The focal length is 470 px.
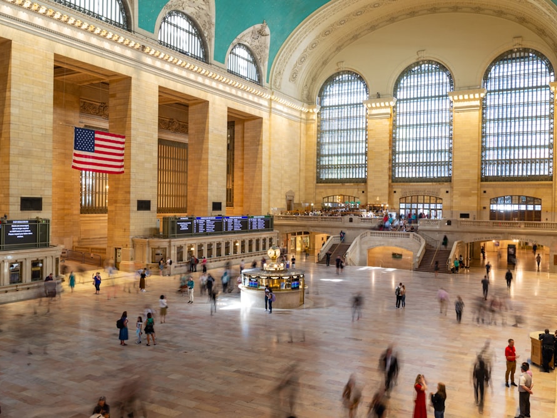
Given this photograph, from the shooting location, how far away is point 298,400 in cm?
931

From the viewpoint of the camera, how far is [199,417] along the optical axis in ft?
27.9

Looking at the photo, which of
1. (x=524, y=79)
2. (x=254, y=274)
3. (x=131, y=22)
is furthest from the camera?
(x=524, y=79)

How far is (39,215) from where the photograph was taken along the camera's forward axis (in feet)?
70.1

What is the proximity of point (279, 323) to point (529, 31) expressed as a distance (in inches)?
1363

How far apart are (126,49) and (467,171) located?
2867 centimetres

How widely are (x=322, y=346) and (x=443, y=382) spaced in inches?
141

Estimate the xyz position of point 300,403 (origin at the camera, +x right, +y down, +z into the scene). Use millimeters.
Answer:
(429, 3818, 9141)

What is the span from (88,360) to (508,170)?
37190mm

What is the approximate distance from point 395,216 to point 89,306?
29.1 m

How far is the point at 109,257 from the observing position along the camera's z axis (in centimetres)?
2678

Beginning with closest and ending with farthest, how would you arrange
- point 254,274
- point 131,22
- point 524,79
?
point 254,274, point 131,22, point 524,79

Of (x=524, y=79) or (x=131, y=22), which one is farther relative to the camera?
(x=524, y=79)

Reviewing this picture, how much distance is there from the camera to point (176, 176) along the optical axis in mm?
39701

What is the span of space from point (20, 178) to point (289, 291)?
13.0m

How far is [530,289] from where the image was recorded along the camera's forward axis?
22681mm

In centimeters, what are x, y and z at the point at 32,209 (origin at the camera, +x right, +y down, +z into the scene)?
(-1117, 3, 2113)

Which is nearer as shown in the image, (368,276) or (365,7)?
(368,276)

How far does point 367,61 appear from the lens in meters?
43.6

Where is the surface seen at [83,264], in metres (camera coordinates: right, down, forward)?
(-11.68, 3.33, 27.85)

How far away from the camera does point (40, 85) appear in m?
21.6

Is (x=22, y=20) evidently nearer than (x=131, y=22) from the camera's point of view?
Yes

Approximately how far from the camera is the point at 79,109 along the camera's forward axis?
3052cm
